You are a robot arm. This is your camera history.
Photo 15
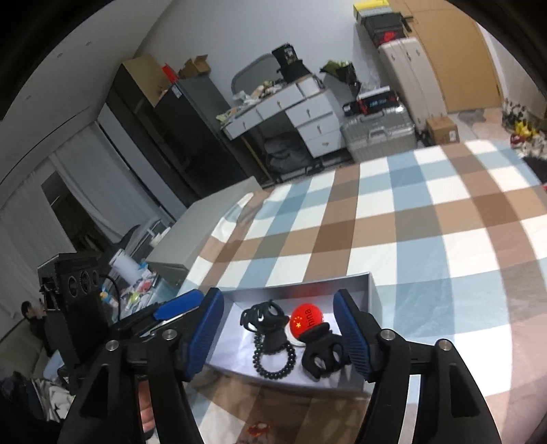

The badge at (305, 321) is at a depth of 202 mm.
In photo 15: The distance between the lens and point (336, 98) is 1505 mm.
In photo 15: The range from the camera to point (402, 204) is 277 mm.
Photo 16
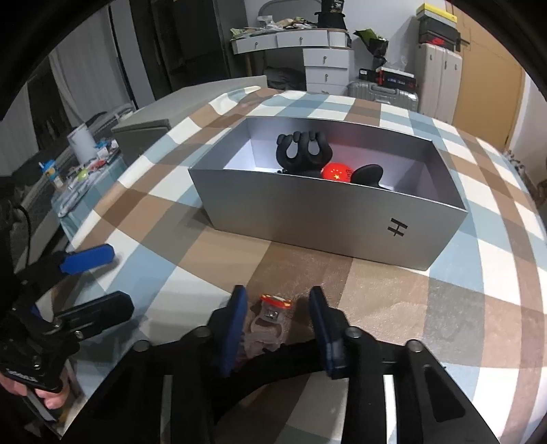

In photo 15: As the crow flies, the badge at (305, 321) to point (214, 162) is 2106 mm.
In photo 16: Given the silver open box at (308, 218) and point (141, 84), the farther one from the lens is point (141, 84).
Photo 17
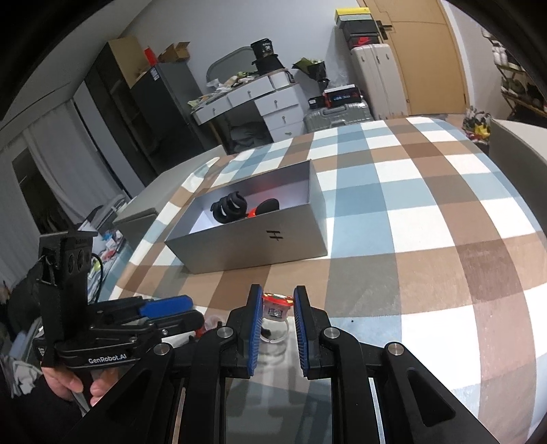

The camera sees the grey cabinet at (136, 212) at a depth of 523 mm.
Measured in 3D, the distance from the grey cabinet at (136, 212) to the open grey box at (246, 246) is 507 mm.
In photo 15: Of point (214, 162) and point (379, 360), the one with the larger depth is point (214, 162).
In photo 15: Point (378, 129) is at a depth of 1064 mm.
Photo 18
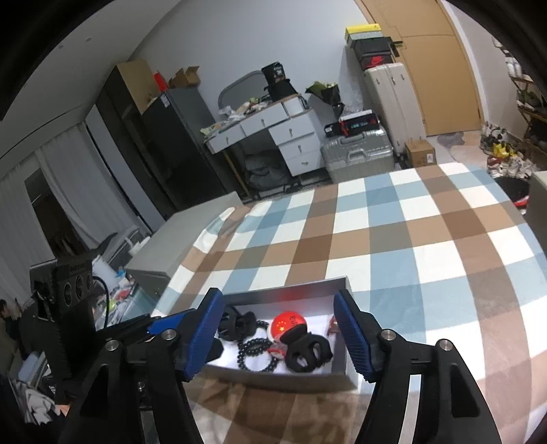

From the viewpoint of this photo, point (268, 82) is 1312 mm away.
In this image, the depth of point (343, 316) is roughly 95 mm.
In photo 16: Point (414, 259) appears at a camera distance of 126 mm.
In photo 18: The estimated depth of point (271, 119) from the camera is 1438 mm.
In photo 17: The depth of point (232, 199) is 254 mm.
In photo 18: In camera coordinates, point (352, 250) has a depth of 302 mm.
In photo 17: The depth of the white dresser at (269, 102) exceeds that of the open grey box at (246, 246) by 1232 mm.
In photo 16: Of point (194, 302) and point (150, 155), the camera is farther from point (150, 155).
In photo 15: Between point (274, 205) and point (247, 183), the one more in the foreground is point (274, 205).
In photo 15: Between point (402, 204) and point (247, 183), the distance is 467 mm.
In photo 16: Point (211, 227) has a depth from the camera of 182 mm.
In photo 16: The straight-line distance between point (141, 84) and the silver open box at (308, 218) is 3141 mm.
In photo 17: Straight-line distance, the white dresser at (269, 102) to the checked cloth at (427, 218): 1659 mm.
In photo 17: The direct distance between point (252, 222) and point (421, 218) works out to 175 mm.
